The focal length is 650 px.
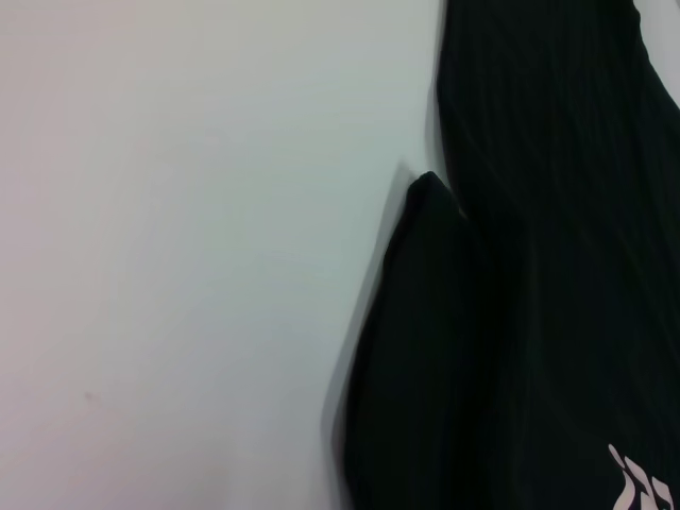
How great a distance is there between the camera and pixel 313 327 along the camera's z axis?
0.197 m

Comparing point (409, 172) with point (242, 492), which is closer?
point (242, 492)

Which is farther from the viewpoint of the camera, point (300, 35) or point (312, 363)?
point (300, 35)

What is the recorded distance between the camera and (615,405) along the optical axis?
1.153ft

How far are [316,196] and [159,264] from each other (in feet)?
0.226

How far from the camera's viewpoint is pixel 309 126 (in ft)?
0.728

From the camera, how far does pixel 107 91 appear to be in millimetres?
163

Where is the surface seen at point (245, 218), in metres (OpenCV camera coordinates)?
(-0.025, -0.012, 0.188)

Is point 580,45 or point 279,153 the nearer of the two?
point 279,153

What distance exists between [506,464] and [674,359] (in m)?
0.284

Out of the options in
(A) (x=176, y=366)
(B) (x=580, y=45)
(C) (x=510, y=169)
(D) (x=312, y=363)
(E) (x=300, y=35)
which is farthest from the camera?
(B) (x=580, y=45)

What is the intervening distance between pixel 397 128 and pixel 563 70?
21.9 cm

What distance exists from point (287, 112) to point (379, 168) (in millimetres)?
49

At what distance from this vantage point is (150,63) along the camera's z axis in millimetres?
176

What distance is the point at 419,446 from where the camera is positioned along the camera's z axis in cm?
21.5

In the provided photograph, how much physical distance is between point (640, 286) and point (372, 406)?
0.984 feet

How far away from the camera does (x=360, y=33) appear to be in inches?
10.36

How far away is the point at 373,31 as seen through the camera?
0.891 feet

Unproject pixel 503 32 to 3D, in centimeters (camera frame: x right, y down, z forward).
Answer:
(9.6, -12.8, 37.0)

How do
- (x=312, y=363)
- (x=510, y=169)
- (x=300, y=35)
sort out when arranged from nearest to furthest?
1. (x=312, y=363)
2. (x=300, y=35)
3. (x=510, y=169)

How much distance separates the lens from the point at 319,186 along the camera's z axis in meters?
0.217

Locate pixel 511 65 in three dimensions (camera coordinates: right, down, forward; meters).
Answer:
(0.100, -0.109, 0.366)

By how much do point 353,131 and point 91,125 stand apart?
0.353ft
